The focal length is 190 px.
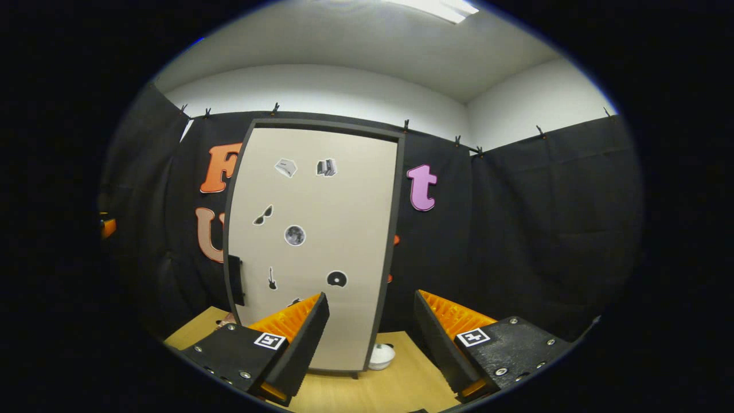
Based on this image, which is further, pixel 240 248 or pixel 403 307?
pixel 403 307

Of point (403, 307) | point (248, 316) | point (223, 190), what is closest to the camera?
point (248, 316)

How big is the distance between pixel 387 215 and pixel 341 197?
0.362 feet

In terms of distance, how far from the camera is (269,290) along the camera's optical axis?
32.4cm

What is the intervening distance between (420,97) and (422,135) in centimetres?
80.8

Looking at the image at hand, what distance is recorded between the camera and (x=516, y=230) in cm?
69.1

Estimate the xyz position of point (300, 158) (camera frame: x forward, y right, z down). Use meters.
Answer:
(0.363, -0.151, -0.131)

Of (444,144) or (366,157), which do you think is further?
(444,144)

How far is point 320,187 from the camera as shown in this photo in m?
0.370

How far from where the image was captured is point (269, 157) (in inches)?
13.67

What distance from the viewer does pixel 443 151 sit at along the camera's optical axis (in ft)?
4.050

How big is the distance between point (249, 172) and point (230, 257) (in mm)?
219

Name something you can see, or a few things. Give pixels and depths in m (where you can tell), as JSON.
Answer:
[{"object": "cabinet", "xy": [309, 246], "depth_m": 0.355}, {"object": "wooden table", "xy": [402, 385]}]

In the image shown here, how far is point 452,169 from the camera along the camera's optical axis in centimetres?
123.4

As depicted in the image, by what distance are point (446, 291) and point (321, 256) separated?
1.130 meters

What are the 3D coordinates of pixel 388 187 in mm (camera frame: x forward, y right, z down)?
(405, 43, -59)

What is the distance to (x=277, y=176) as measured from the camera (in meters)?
0.349

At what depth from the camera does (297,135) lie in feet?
1.192
